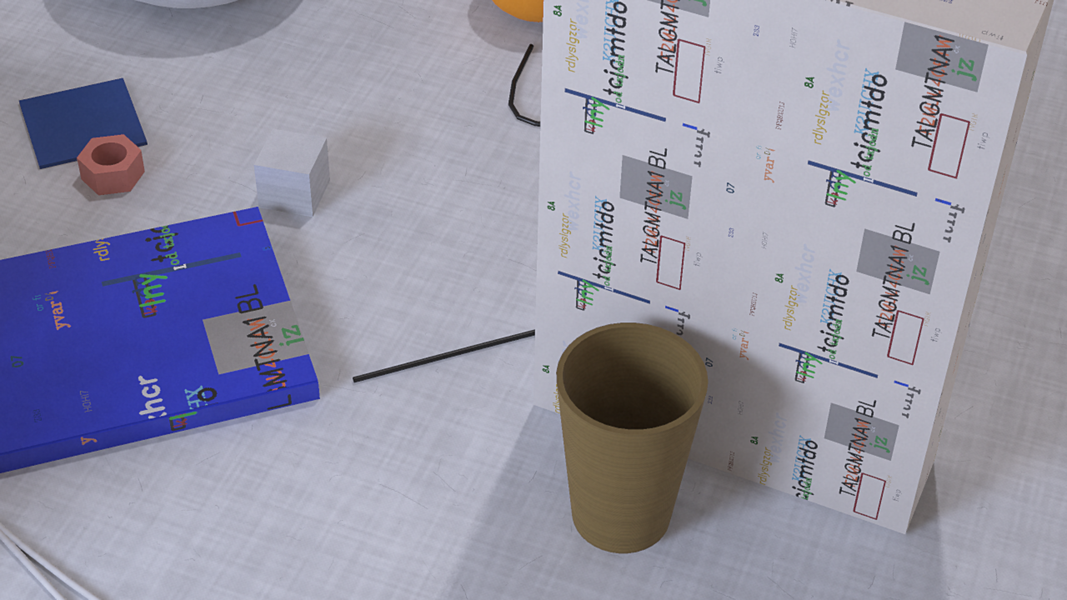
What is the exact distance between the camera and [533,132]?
3.782 ft

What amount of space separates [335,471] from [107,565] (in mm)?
122

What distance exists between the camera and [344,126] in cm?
115.4

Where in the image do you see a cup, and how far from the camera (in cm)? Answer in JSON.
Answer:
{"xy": [621, 462], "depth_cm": 86.9}

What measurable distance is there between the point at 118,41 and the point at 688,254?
49.4 cm

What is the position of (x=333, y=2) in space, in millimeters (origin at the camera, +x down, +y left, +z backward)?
(-195, 131, -1241)

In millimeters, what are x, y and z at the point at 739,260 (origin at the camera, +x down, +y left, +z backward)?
(-18, -94, -864)

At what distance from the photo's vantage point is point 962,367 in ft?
3.352

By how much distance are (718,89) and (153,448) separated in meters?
0.360

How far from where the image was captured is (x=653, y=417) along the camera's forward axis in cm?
92.9

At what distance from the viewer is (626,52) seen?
2.662ft

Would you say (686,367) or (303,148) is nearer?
(686,367)

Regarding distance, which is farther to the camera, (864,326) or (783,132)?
(864,326)

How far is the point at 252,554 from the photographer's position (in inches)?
36.46

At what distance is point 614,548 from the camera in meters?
0.927

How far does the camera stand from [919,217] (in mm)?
804

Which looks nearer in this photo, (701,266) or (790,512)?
(701,266)

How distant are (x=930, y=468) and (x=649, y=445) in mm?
186
